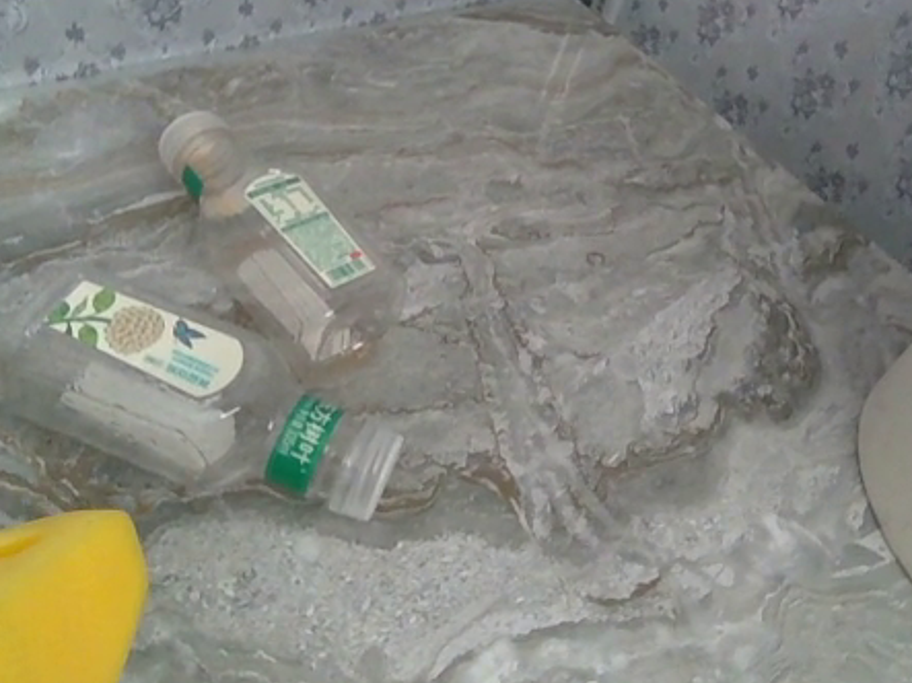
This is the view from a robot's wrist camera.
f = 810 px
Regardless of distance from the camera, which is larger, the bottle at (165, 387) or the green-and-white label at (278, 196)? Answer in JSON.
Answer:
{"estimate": "bottle"}
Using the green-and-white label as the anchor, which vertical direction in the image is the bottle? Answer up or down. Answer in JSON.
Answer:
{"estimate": "down"}
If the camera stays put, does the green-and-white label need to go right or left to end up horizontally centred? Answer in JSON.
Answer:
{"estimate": "right"}
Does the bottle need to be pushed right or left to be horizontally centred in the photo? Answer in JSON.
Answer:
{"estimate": "right"}
